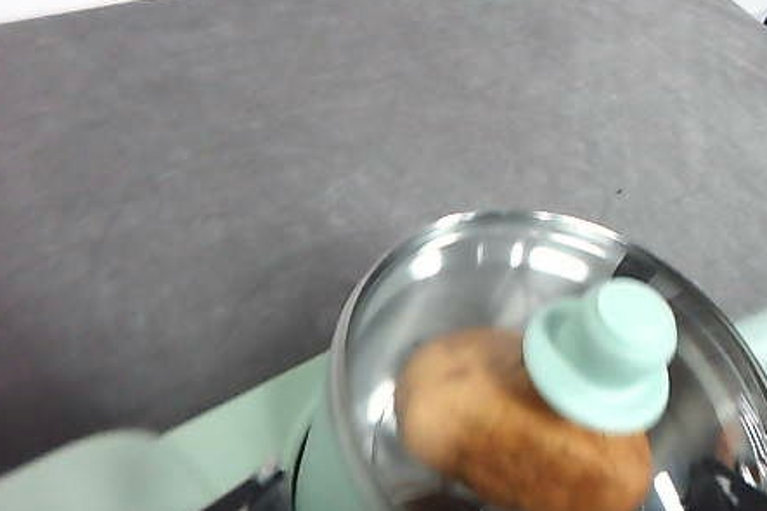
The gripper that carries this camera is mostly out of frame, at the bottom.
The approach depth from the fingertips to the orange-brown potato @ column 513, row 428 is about 0.114 m.
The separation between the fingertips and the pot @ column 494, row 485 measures 0.125 m.
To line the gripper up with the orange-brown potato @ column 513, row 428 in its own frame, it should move 0.006 m to the right and 0.055 m down.
